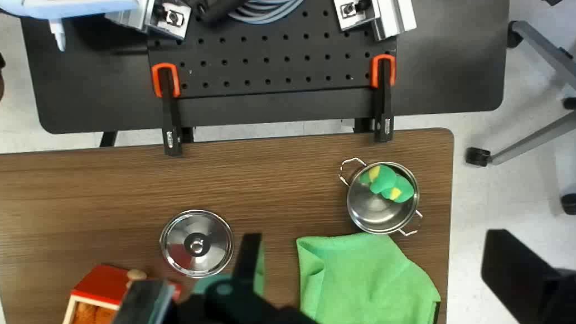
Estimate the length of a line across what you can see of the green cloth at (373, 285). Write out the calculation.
Actual size ≈ 19.0 cm
Endpoints: (299, 291), (432, 281)
Size in pixels = √((432 - 299)² + (291 - 281)²) = 133 px
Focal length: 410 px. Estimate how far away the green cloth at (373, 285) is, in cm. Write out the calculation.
Distance = focal length · actual size / size in pixels = 410 · 19.0 / 133 = 58.6 cm
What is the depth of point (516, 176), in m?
1.277
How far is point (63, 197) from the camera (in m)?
0.523
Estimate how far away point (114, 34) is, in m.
0.477
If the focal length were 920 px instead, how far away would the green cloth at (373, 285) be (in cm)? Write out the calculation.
Distance = focal length · actual size / size in pixels = 920 · 19.0 / 133 = 131.4 cm
